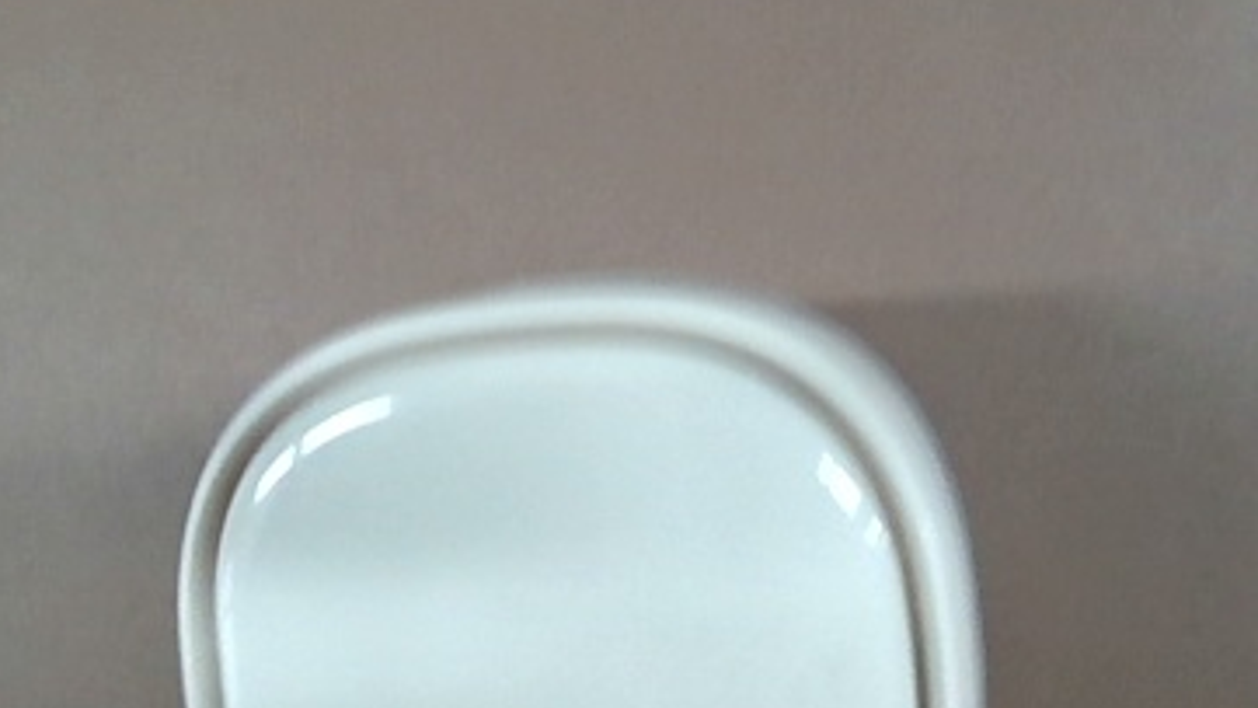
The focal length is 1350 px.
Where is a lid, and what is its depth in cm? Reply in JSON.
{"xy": [576, 594], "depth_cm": 20.7}
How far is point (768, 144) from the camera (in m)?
0.33
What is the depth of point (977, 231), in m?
0.32
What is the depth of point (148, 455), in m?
0.36
